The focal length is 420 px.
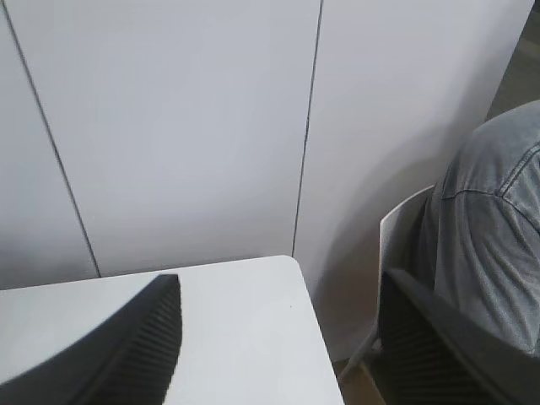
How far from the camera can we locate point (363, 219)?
32.67 inches

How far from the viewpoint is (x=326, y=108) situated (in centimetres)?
63.5

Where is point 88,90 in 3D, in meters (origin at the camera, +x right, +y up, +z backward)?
(-0.223, 0.119, -0.520)

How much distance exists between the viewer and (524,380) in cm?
6.6

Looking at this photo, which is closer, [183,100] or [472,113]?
[183,100]

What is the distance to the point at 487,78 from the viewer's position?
0.693 metres

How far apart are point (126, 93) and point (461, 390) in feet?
1.747

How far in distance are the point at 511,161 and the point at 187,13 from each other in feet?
1.337

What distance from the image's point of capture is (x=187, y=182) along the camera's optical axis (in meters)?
0.652

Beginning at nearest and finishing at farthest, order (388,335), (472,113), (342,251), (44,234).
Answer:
(388,335) → (44,234) → (472,113) → (342,251)

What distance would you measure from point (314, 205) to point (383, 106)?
0.212 metres

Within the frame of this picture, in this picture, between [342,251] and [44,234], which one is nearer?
[44,234]

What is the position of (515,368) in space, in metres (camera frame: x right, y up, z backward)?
(0.041, -0.030, -0.070)

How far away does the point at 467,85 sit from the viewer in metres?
0.690

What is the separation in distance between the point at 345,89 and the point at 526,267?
1.077 feet

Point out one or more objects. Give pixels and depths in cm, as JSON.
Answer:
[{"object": "seated person", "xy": [494, 229], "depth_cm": 48.8}, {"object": "chair", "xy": [401, 232], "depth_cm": 60.9}]

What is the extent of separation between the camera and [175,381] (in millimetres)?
573

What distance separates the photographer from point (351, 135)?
2.242 feet
